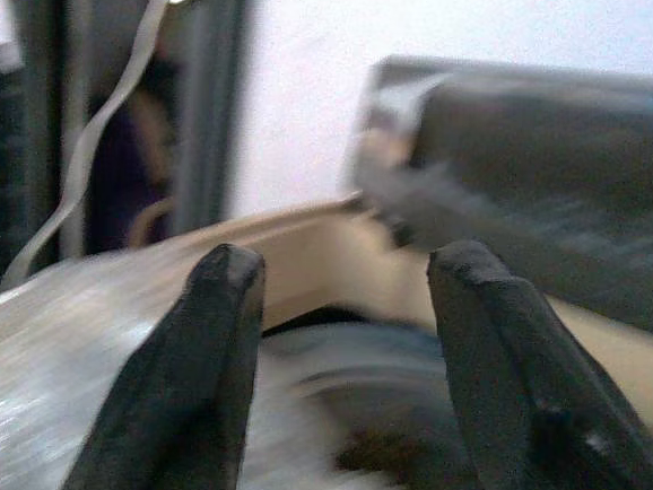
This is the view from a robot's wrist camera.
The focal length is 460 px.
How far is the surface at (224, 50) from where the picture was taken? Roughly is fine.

Approx. 69 cm.

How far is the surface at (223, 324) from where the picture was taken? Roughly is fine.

Approx. 7 cm.

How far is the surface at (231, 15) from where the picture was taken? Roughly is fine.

Approx. 66 cm.

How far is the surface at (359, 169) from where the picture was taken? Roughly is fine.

Approx. 43 cm.

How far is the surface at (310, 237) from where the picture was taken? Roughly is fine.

Approx. 39 cm.

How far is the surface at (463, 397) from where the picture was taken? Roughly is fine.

Approx. 8 cm.

